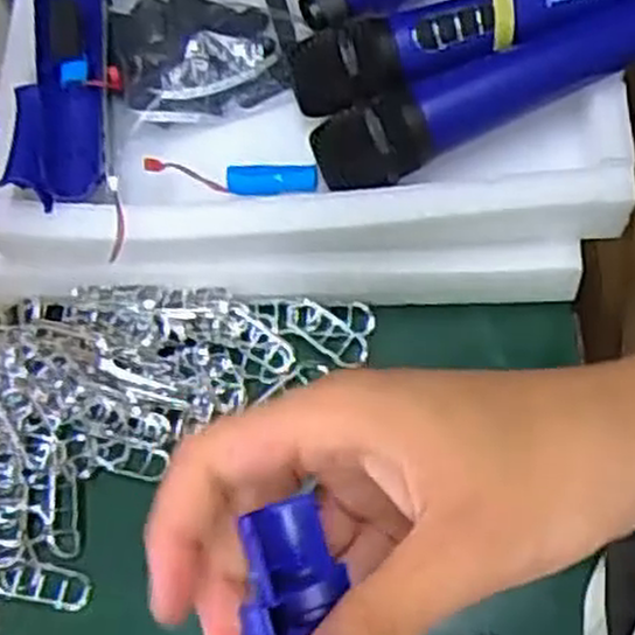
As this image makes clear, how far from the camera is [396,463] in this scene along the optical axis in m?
0.232

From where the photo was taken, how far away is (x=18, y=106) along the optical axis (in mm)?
545

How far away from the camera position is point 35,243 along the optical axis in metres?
0.524

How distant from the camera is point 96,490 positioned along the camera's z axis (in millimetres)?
529

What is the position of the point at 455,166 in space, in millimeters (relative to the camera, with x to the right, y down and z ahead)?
(75, -82, 502)

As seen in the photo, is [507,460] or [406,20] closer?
[507,460]

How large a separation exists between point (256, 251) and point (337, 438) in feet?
0.999

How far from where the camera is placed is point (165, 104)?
545mm

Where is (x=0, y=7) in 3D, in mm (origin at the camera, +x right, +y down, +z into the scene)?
(-211, -206, 650)

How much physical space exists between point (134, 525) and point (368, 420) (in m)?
0.324

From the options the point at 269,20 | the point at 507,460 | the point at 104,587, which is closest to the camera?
the point at 507,460

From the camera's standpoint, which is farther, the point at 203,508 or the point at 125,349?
the point at 125,349

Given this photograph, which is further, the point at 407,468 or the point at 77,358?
the point at 77,358

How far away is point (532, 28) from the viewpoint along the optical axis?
20.05 inches

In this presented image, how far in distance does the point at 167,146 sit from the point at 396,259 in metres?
0.146

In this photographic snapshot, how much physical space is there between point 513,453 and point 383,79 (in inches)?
13.02

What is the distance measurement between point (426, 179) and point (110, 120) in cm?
18.5

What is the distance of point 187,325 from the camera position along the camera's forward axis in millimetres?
555

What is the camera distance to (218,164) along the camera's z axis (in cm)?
53.9

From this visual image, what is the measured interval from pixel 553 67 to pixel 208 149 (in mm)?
199

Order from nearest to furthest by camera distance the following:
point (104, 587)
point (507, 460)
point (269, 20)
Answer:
point (507, 460)
point (104, 587)
point (269, 20)

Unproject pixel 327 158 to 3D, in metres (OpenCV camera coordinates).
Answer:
(0.006, -0.087, 0.511)

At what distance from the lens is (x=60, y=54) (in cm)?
55.3
